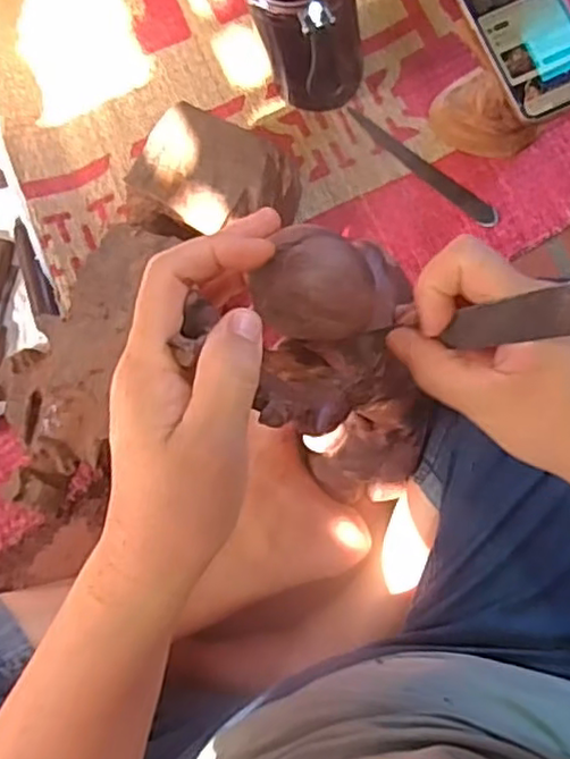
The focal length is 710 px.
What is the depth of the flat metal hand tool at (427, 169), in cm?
74.5
